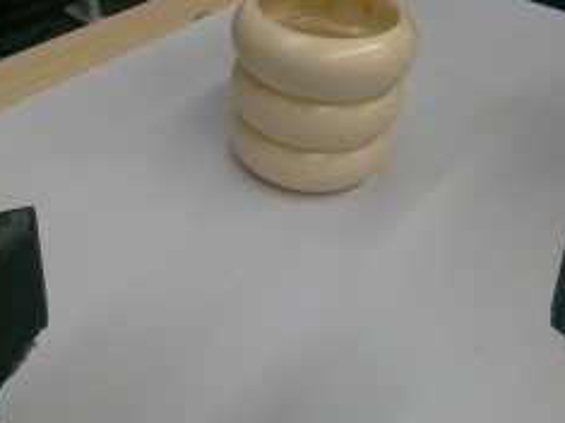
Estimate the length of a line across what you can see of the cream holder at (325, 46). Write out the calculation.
Real size ≈ 9.1 cm
Edges: (234, 85), (400, 85)
Size in pixels = 400 - 234 = 166 px
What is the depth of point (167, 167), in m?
0.330
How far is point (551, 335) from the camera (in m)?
0.259
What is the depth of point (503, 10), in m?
0.534
